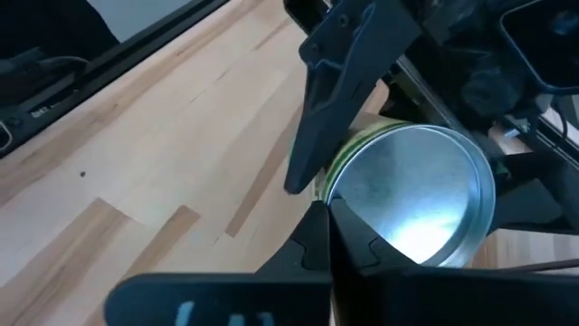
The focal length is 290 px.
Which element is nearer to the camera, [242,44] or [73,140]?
[73,140]

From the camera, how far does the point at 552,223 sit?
0.132 metres

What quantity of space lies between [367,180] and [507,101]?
0.253 feet

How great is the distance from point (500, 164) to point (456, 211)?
0.114ft

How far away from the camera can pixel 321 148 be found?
115 millimetres

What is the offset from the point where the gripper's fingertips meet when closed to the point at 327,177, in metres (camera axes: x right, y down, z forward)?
(0.003, -0.014, 0.002)

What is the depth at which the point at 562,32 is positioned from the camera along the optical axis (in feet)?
0.375

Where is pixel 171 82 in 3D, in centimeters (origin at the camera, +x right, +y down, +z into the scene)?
(-9.2, -6.3, 22.2)

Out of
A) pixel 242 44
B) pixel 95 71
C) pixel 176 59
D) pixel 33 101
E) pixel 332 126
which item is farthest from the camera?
pixel 242 44

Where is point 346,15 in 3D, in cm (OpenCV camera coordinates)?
(2.1, -5.8, 11.3)

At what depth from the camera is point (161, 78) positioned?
22.1 centimetres

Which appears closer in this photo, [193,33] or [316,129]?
[316,129]

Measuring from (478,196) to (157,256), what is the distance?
0.559ft

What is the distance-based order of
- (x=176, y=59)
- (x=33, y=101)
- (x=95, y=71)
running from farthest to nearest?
(x=176, y=59) → (x=95, y=71) → (x=33, y=101)

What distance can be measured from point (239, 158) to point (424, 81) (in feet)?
0.449

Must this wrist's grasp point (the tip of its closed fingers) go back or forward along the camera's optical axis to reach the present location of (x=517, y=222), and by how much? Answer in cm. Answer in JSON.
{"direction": "forward", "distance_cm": 2.4}

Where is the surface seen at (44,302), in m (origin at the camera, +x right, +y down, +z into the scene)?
(-0.123, 0.068, 0.144)

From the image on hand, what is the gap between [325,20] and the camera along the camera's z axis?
0.122m

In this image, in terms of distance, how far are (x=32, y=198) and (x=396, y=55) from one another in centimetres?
19.7

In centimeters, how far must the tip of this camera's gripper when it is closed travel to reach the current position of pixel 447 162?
5.6

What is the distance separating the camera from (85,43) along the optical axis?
205 mm

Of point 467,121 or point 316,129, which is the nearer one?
point 316,129

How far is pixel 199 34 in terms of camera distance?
0.826 feet

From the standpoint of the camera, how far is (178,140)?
207mm

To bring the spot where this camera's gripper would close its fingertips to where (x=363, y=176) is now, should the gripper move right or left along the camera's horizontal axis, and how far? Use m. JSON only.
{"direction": "right", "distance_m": 0.018}

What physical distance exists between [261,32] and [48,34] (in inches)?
6.57

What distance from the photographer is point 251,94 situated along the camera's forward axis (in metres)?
0.251
